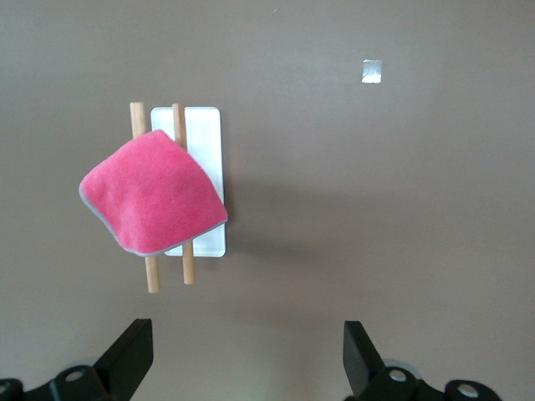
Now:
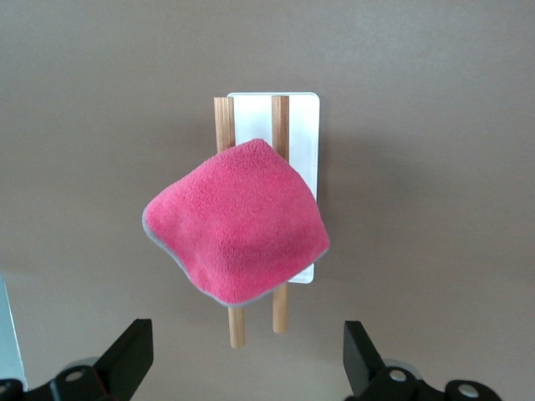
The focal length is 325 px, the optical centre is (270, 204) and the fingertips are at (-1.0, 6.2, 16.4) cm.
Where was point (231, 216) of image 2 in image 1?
[141, 182]
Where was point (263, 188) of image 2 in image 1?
[163, 162]
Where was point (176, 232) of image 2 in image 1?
[105, 199]
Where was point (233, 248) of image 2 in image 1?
[144, 206]
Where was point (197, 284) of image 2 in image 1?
[123, 244]
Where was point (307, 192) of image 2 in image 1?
[198, 169]
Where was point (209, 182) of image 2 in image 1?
[125, 157]
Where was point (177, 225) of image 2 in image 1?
[105, 192]
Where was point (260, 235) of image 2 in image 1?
[163, 196]
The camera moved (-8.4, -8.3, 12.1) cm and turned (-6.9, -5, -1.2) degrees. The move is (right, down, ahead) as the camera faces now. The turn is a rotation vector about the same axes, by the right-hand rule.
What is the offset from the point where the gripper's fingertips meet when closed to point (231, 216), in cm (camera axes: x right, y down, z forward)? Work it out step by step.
Match in image 1: (141, 182)
Lens distortion: small
With the camera's turn undone = (141, 182) rotated by (6.9, 5, 1.2) degrees = (172, 141)
Parallax in y = 141 − 216 = -75 px
Pixels from centre = 141 − 204 = -63 px
Depth = (focal length × move down − pixels from centre × move ahead) / parallax = (325 × (-8.3) − (-63) × 12.1) / (-75) = (-2697.5 − (-762.3)) / (-75) = -1935.2 / (-75) = 25.8 cm
Right of the camera = (x − centre x) × depth / focal length = (231 − 270) × 25.8 / 325 = -3.1 cm
Down from the camera = (y − centre y) × depth / focal length = (216 − 204) × 25.8 / 325 = 1.0 cm
From the fingertips = (right, down, depth) − fingertips = (-3.1, 1.0, 25.8) − (-1.0, 6.2, 16.4) = (-2.1, -5.2, 9.4) cm
Would closing now pinch that exact spot? no
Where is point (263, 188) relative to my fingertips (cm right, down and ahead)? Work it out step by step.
Match in image 1: (163, 162)
Lens distortion: small
With the camera's turn undone = (163, 162) rotated by (6.9, 5, 1.2) degrees = (193, 121)
Parallax in x = 193 − 263 = -70 px
Pixels from centre = 193 − 270 = -77 px
Depth = (focal length × move right − pixels from centre × move ahead) / parallax = (325 × (-8.4) − (-77) × 12.1) / (-70) = (-2730 − (-931.7)) / (-70) = -1798.3 / (-70) = 25.7 cm
Right of the camera = (x − centre x) × depth / focal length = (263 − 270) × 25.7 / 325 = -0.6 cm
Down from the camera = (y − centre y) × depth / focal length = (188 − 204) × 25.7 / 325 = -1.3 cm
From the fingertips = (right, down, depth) − fingertips = (-0.6, -1.3, 25.7) − (-1.0, 6.2, 16.4) = (0.4, -7.5, 9.3) cm
Would closing now pinch that exact spot? no
